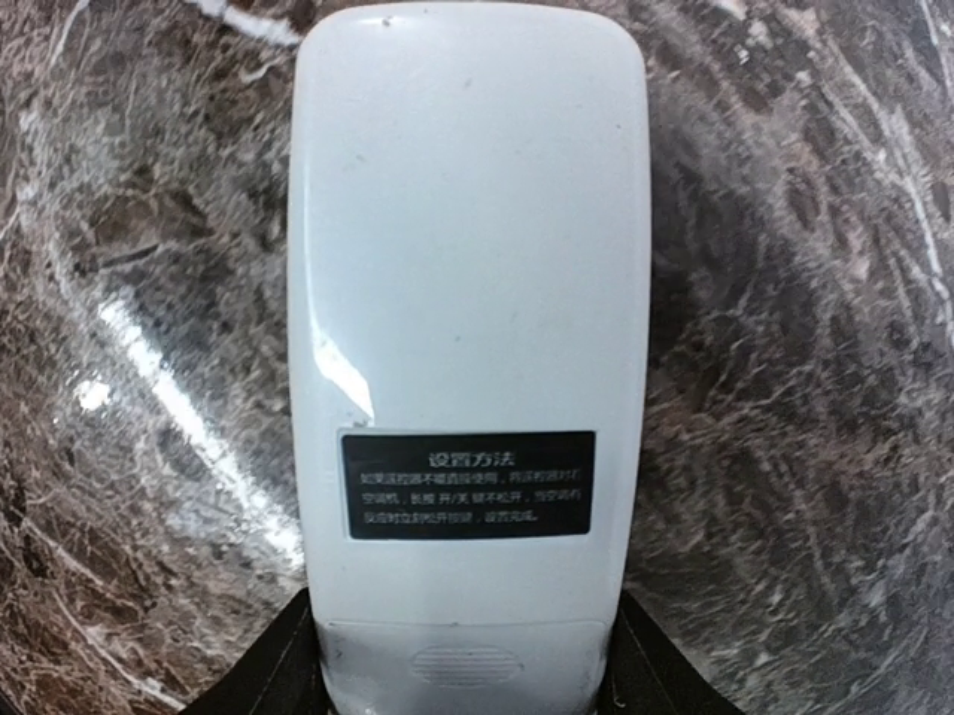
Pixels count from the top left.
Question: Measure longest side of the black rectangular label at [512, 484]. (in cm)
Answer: 3.6cm

